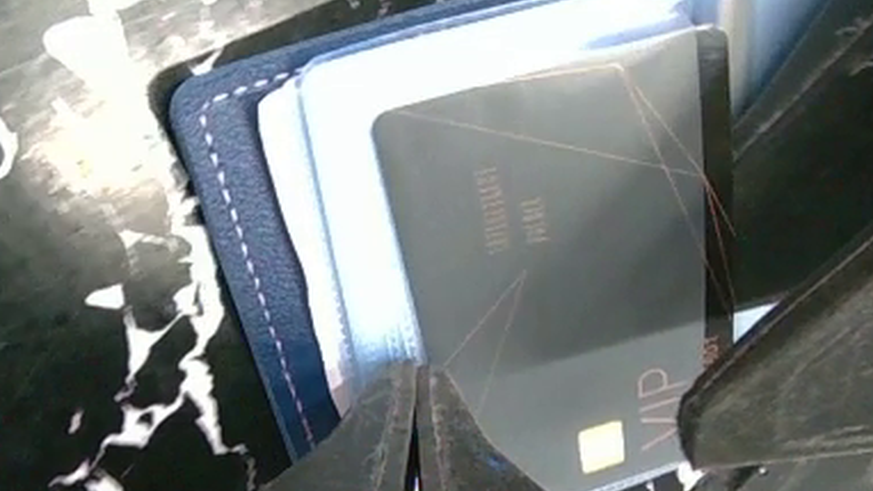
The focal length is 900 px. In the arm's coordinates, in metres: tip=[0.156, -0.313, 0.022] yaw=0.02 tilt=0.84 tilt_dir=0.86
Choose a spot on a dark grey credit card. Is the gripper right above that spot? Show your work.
Dark grey credit card: at (561, 243)
Where the gripper would land: (380, 368)
Offset right in the image ~ 0.018 m
Offset up in the image ~ 0.025 m
Image right, in the arm's axes = (cos(yaw), sin(yaw)) = (cos(0.02), sin(0.02)) = (1.000, 0.020)
Image up, in the arm's axes = (-sin(yaw), cos(yaw)) = (-0.020, 1.000)
Move = offset right * image right + offset up * image up = 0.018 * (1.000, 0.020) + 0.025 * (-0.020, 1.000) = (0.017, 0.025) m
New position = tip + move = (0.156, -0.313) + (0.017, 0.025) = (0.173, -0.288) m
Length of the move = sqrt(0.017**2 + 0.025**2) = 0.030 m
Lined up (within 0.02 m)? 0.030 >= 0.02, so no
